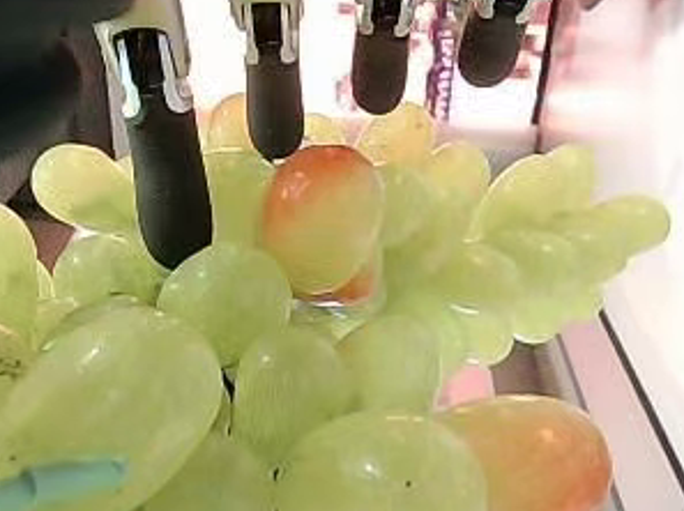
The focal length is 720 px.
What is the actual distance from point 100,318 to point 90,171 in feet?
0.23

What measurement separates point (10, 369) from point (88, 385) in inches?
0.91

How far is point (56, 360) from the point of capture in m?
0.09

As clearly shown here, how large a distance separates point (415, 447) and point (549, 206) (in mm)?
102

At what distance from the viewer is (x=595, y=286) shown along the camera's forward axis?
0.613 ft

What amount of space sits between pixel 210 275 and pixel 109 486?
1.35 inches

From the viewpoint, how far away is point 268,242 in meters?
0.11

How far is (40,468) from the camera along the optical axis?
78mm

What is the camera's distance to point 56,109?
0.176 ft

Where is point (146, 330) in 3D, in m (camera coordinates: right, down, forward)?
(-0.024, 0.009, 0.089)

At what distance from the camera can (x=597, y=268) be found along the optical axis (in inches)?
7.12

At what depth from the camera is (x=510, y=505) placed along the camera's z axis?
4.26 inches

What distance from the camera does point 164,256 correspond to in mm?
118

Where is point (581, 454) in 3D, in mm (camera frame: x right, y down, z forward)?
(47, 39, 141)

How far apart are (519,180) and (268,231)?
97mm

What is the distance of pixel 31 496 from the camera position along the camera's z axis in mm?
75

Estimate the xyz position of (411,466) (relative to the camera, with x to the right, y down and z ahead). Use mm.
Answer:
(9, 26, 87)

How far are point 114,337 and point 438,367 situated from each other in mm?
51
